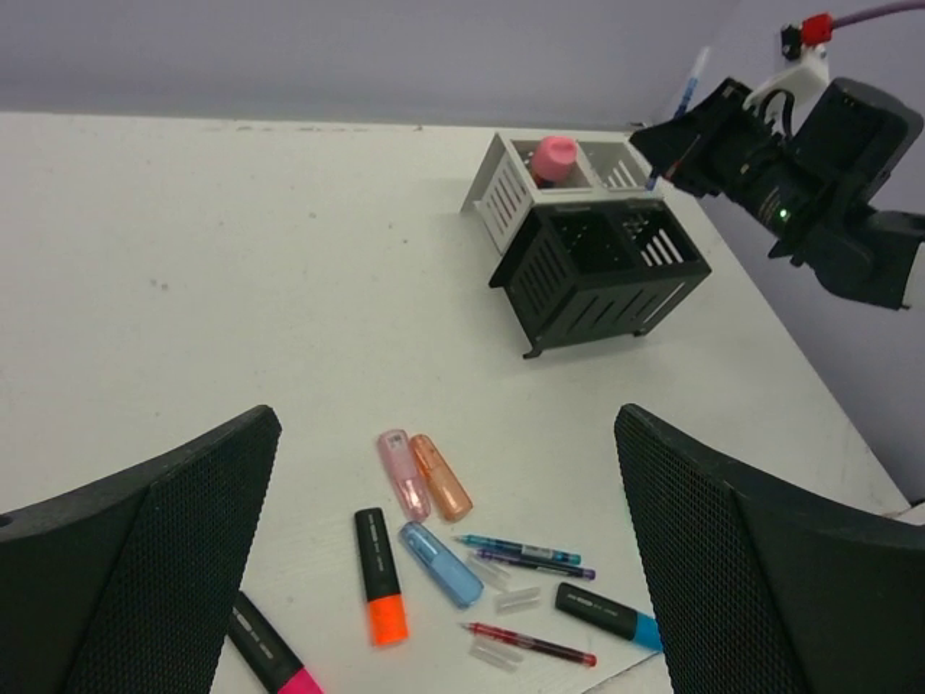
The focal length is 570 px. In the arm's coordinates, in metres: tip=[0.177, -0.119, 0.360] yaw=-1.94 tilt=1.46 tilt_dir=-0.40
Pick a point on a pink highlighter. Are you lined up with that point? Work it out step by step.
Pink highlighter: pixel (399, 463)
Where the gripper would land if lowered straight down: (312, 642)
Offset right in the picture ≈ 0.052 m
Offset up in the picture ≈ 0.145 m
Picture right, in the arm's axes = (cos(yaw), sin(yaw)) = (cos(-1.94), sin(-1.94)) = (-0.361, -0.933)
Picture up, in the arm's axes = (-sin(yaw), cos(yaw)) = (0.933, -0.361)
Move = offset right × picture right + offset up × picture up = 0.052 × (-0.361, -0.933) + 0.145 × (0.933, -0.361) = (0.117, -0.101) m
New position = tip + move = (0.177, -0.119) + (0.117, -0.101) = (0.294, -0.220) m
Distance to move = √(0.117² + (-0.101)²) = 0.155 m
Lined up (within 0.02 m)? 0.155 ≥ 0.02, so no
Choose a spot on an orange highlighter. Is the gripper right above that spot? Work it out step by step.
Orange highlighter: pixel (448, 492)
Where the gripper would land if lowered straight down: (312, 642)
Offset right in the picture ≈ 0.099 m
Offset up in the picture ≈ 0.123 m
Picture right, in the arm's axes = (cos(yaw), sin(yaw)) = (cos(-1.94), sin(-1.94)) = (-0.361, -0.933)
Picture up, in the arm's axes = (-sin(yaw), cos(yaw)) = (0.933, -0.361)
Move = offset right × picture right + offset up × picture up = 0.099 × (-0.361, -0.933) + 0.123 × (0.933, -0.361) = (0.079, -0.137) m
New position = tip + move = (0.177, -0.119) + (0.079, -0.137) = (0.256, -0.256) m
Distance to move = √(0.079² + (-0.137)²) = 0.158 m
Lined up (within 0.02 m)? 0.158 ≥ 0.02, so no
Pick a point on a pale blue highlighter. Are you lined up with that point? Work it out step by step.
Pale blue highlighter: pixel (451, 574)
Where the gripper would land if lowered straight down: (312, 642)
Offset right in the picture ≈ 0.104 m
Offset up in the picture ≈ 0.053 m
Picture right, in the arm's axes = (cos(yaw), sin(yaw)) = (cos(-1.94), sin(-1.94)) = (-0.361, -0.933)
Picture up, in the arm's axes = (-sin(yaw), cos(yaw)) = (0.933, -0.361)
Move = offset right × picture right + offset up × picture up = 0.104 × (-0.361, -0.933) + 0.053 × (0.933, -0.361) = (0.012, -0.116) m
New position = tip + move = (0.177, -0.119) + (0.012, -0.116) = (0.189, -0.235) m
Distance to move = √(0.012² + (-0.116)²) = 0.117 m
Lined up (within 0.02 m)? 0.117 ≥ 0.02, so no
